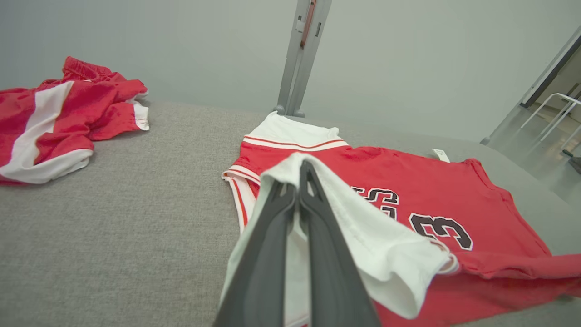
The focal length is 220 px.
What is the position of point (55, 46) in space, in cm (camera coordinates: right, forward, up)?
(-57.7, 50.8, 26.9)

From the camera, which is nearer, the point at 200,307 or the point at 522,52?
the point at 200,307

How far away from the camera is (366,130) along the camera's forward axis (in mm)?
450

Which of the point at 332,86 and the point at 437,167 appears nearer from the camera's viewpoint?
the point at 437,167

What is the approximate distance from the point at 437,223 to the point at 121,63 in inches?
30.01

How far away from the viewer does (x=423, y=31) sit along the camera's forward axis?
2.106ft

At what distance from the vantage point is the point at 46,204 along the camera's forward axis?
0.182 metres

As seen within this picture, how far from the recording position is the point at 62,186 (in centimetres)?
19.7

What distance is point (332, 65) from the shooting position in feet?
2.177

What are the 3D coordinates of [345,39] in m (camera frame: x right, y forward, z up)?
(0.158, 0.622, 0.330)

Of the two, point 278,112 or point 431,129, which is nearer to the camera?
point 278,112

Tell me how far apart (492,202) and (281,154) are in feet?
1.099

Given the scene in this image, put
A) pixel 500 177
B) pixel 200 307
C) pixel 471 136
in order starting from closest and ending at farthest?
pixel 200 307, pixel 500 177, pixel 471 136

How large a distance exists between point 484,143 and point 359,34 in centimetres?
87.2

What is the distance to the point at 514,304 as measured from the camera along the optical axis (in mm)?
208

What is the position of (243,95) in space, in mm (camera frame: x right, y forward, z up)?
(-144, 684, 189)

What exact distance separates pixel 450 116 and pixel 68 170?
110.7cm

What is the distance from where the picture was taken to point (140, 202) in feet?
0.666

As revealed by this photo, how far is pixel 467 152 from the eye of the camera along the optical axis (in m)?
0.481

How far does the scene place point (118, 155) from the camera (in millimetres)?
242

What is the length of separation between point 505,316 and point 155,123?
455 mm

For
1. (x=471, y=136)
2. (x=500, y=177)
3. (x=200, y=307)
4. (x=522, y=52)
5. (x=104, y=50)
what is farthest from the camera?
(x=471, y=136)

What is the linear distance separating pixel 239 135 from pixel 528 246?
16.40 inches
